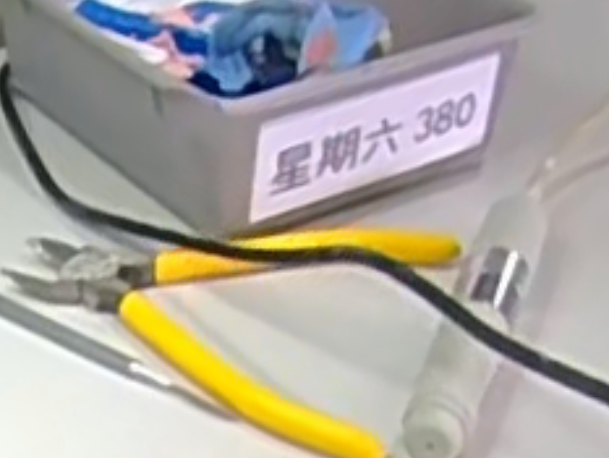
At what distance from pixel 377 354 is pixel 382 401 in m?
0.023

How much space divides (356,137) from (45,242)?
11.9 centimetres

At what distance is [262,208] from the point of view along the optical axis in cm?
58.1

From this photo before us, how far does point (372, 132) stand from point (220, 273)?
0.091 metres

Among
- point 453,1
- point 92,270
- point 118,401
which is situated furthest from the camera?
point 453,1

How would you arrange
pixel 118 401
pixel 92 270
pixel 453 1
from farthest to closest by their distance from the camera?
1. pixel 453 1
2. pixel 92 270
3. pixel 118 401

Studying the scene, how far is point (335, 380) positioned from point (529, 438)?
0.207ft

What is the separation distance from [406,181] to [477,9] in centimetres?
8.0

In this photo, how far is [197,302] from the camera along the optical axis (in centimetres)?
54.6

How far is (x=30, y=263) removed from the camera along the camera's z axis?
21.91 inches

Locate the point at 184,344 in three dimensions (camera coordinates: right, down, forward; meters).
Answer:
(-0.038, 0.037, 0.516)

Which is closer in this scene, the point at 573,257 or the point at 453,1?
the point at 573,257

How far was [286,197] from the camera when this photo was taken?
0.586m

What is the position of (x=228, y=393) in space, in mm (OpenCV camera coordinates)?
(-23, 50, 497)

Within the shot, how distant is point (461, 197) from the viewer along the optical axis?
23.75 inches

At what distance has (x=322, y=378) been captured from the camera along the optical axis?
518 millimetres

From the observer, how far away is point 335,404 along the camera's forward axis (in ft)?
1.665

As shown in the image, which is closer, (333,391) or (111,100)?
(333,391)

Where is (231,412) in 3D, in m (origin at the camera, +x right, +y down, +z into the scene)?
(-0.022, 0.055, 0.492)

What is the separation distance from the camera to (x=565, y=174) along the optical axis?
2.009 feet

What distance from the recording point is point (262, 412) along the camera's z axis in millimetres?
491

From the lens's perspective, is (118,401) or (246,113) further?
(246,113)

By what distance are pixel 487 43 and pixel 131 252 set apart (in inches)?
6.32
